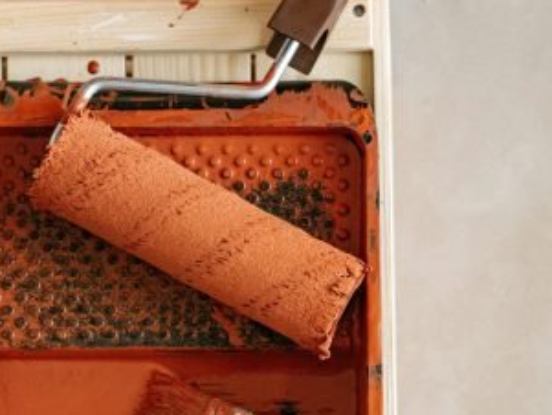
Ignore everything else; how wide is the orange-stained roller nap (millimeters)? I'd estimate 54 millimeters.
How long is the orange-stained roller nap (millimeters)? 179 millimeters.
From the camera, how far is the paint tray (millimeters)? Its depth is about 950 millimeters.
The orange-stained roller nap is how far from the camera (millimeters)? The orange-stained roller nap sits about 918 millimeters away.
